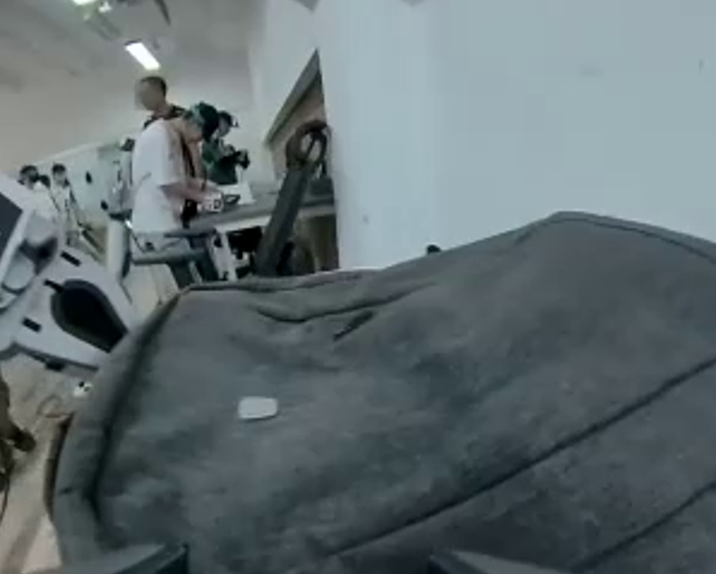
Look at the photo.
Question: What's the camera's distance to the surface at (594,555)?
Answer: 0.073 meters

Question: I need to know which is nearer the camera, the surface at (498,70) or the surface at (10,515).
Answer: the surface at (498,70)

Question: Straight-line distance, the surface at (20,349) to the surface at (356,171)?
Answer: 1.021 meters

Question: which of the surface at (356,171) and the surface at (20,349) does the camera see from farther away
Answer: the surface at (356,171)

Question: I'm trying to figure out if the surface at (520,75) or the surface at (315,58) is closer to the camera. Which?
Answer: the surface at (520,75)

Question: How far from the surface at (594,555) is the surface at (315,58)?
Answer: 2.023 meters

